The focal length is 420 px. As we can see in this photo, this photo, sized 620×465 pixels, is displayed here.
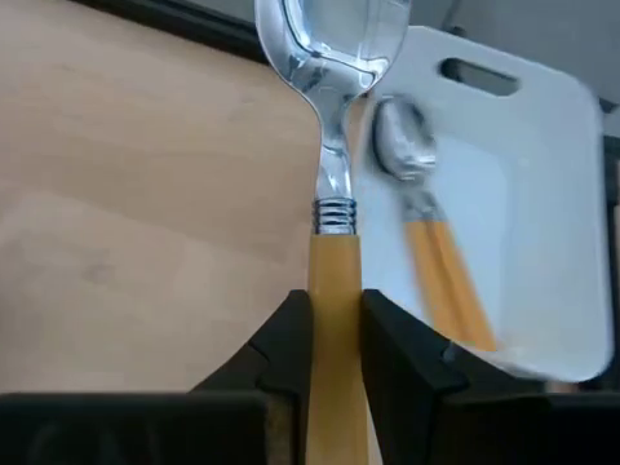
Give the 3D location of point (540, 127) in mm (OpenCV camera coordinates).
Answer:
(159, -73, 296)

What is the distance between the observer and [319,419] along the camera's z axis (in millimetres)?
95

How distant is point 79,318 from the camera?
238 mm

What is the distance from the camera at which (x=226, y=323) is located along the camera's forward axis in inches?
10.09

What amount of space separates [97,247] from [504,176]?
0.29 m

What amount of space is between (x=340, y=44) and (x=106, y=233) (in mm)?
210

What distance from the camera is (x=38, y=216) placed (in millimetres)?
255

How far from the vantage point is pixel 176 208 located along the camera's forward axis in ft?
0.91

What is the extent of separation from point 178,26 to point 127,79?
62 millimetres

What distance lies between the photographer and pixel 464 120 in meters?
0.32

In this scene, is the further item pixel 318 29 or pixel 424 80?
pixel 424 80

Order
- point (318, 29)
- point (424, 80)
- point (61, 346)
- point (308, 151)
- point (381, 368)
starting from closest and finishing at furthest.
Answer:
1. point (381, 368)
2. point (318, 29)
3. point (61, 346)
4. point (424, 80)
5. point (308, 151)

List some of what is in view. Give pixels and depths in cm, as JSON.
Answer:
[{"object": "orange-handled silver spoon", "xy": [331, 155], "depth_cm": 10.8}]

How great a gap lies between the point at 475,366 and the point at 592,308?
0.675 feet

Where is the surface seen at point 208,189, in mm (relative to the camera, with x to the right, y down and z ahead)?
(-70, -30, 287)

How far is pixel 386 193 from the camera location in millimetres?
308

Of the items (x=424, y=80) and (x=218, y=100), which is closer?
(x=424, y=80)

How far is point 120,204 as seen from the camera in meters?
0.27
